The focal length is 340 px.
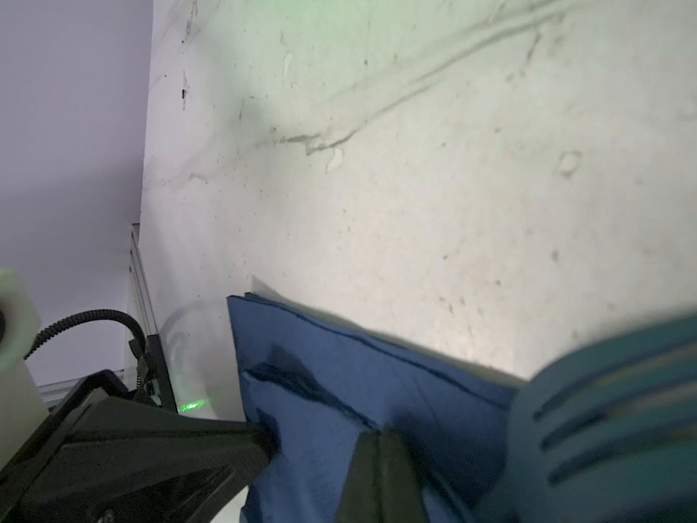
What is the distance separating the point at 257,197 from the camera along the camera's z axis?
6.73 inches

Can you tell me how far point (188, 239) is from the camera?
278mm

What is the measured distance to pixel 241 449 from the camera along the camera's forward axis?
14.5 centimetres

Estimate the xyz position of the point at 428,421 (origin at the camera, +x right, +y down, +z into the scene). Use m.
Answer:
(0.021, 0.038, 0.086)

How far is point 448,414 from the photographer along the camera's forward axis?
0.266 feet

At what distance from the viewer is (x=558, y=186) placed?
61 mm

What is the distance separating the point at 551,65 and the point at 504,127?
0.042 ft

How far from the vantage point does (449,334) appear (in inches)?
3.26

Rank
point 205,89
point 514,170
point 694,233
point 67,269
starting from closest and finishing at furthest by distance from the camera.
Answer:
point 694,233 < point 514,170 < point 205,89 < point 67,269

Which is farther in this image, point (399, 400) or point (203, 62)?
point (203, 62)

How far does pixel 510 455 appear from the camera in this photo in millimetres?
67

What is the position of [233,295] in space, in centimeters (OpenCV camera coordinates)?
(-5.8, 1.7, 18.3)

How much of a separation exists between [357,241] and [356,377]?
0.132ft

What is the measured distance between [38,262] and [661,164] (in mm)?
671

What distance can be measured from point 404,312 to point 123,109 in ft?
1.637

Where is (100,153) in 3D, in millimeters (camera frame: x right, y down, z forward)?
(-317, -132, 468)

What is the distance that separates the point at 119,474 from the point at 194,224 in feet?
0.539

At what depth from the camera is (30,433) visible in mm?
162

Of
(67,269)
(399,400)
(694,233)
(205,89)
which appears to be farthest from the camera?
(67,269)

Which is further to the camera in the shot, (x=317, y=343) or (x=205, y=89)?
(x=205, y=89)

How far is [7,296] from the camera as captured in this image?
135mm

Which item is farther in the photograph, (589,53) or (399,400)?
(399,400)

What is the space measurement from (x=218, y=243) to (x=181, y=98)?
0.144 meters
